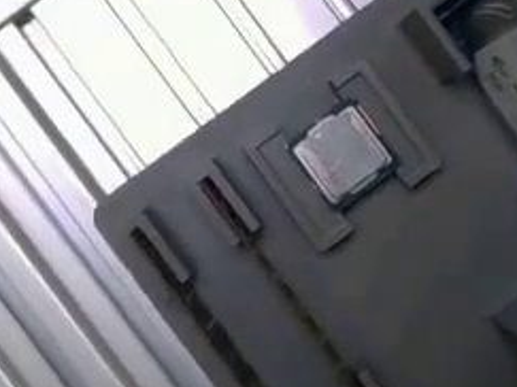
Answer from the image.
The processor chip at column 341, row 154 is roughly 34 mm across.
